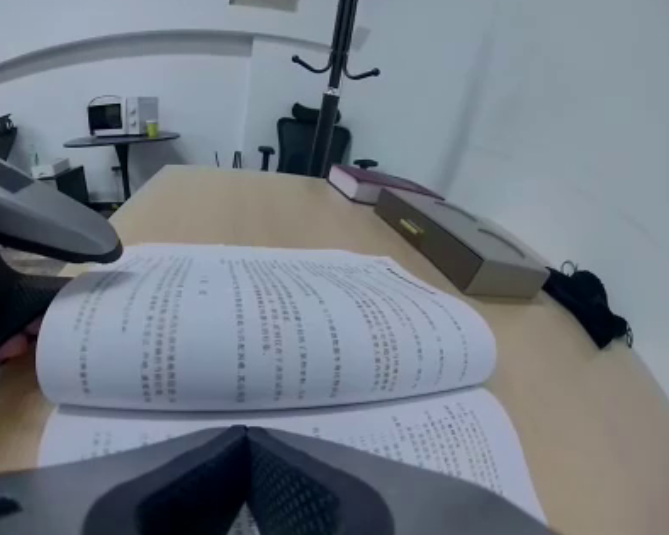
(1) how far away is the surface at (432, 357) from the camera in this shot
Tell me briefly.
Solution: Its depth is about 0.141 meters.
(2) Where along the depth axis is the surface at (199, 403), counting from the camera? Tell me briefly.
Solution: Roughly 0.102 meters from the viewpoint.
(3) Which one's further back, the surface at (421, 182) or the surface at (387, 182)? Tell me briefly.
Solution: The surface at (421, 182), it's more distant.
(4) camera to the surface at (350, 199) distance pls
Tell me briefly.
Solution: Around 0.512 meters.
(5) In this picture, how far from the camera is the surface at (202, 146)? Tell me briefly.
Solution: Somewhere near 1.780 meters.
